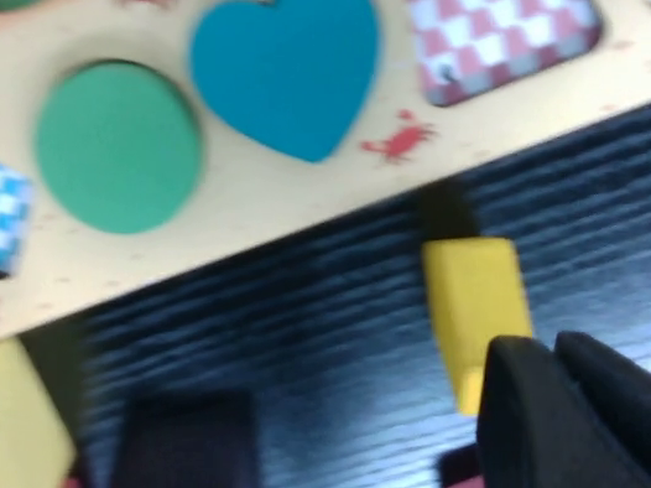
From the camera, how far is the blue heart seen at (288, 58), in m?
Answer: 0.139 m
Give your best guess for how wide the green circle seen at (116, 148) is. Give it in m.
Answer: 0.033 m
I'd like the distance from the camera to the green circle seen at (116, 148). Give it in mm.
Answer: 147 mm
